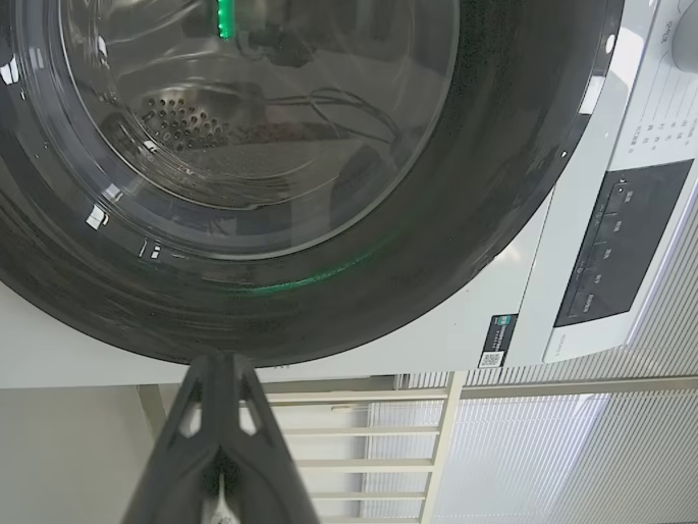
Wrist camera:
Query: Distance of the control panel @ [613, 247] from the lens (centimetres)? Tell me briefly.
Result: Around 49.0 cm.
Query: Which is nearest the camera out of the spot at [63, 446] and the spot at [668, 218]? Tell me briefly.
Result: That's the spot at [668, 218].
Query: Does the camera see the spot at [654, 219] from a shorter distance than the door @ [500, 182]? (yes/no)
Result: No.
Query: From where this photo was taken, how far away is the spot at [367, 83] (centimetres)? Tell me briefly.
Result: Approximately 38.5 cm.
